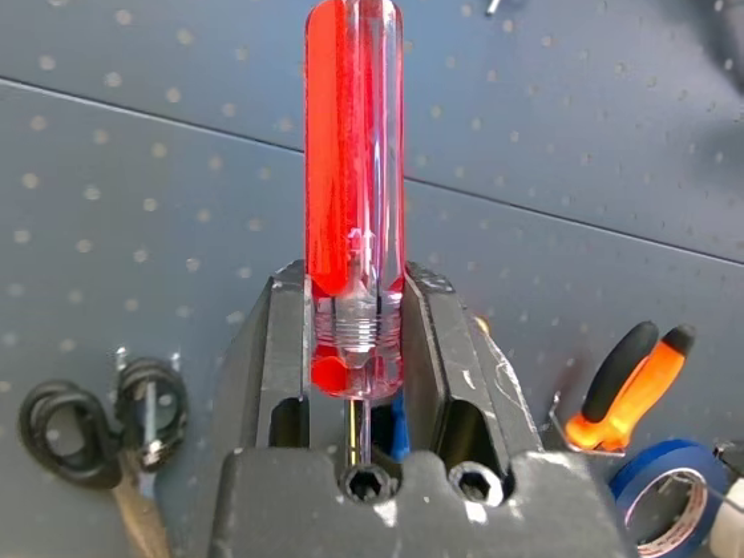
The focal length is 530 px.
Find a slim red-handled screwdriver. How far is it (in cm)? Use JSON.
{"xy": [355, 185], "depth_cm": 11.1}
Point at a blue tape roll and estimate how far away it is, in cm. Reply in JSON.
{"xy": [664, 505], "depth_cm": 39.8}
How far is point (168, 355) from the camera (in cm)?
25.4
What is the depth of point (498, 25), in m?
0.254
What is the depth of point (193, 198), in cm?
23.6
